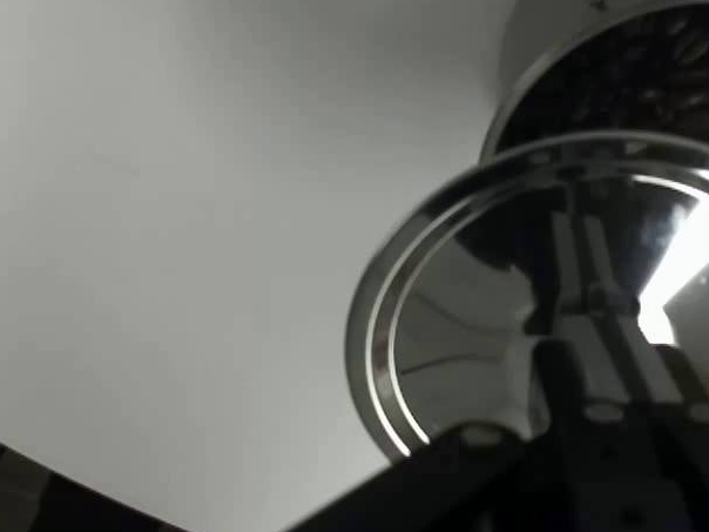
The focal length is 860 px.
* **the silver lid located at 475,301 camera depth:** 187 millimeters
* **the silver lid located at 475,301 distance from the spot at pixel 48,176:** 185 millimeters
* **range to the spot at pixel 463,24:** 253 millimeters
